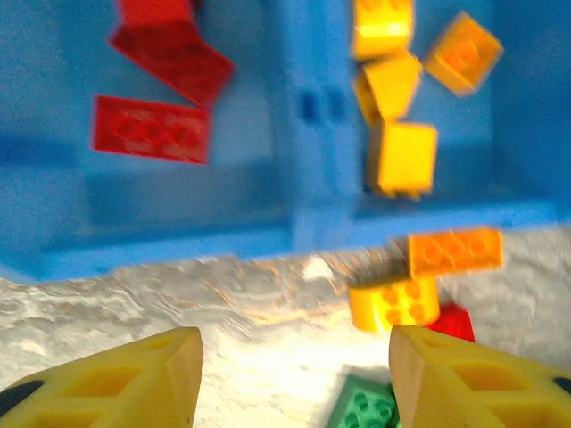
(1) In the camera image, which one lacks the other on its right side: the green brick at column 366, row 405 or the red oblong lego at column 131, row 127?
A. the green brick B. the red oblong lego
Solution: A
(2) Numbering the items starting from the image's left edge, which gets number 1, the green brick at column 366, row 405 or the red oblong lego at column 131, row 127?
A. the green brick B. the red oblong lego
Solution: B
